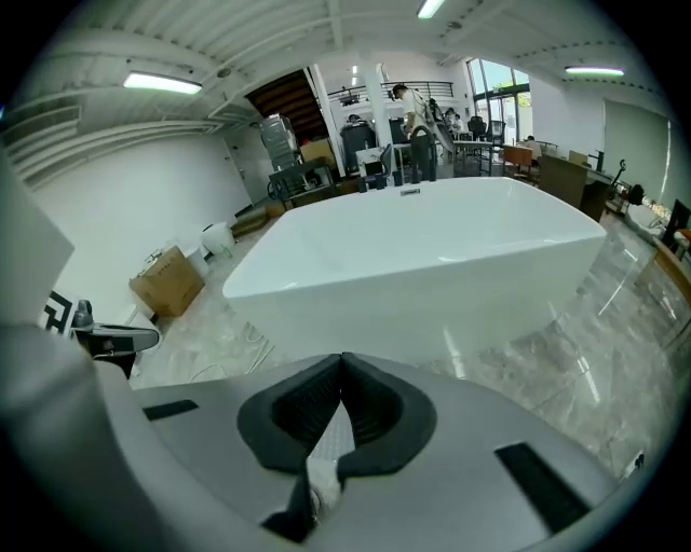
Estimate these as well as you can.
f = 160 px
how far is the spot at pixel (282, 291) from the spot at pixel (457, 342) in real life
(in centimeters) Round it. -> 64 cm
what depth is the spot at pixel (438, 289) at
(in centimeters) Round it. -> 34 cm
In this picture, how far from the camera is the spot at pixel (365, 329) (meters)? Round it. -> 0.46 m
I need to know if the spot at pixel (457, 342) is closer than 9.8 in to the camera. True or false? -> False
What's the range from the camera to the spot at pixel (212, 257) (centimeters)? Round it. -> 256 cm
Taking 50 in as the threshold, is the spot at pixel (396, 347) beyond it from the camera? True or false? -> False
